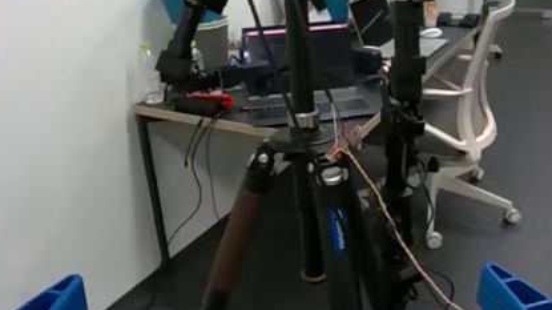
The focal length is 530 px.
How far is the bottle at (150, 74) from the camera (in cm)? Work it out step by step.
Actual size ~ 21.3 cm
Edge pixels: (147, 42), (154, 104)
Apparent size = sqrt((154 - 147)**2 + (104 - 42)**2) = 62 px
Distance from the camera = focal length * actual size / apparent size = 530 * 21.3 / 62 = 182.1 cm
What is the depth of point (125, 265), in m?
1.867
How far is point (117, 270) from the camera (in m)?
1.841
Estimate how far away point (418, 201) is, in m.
2.392
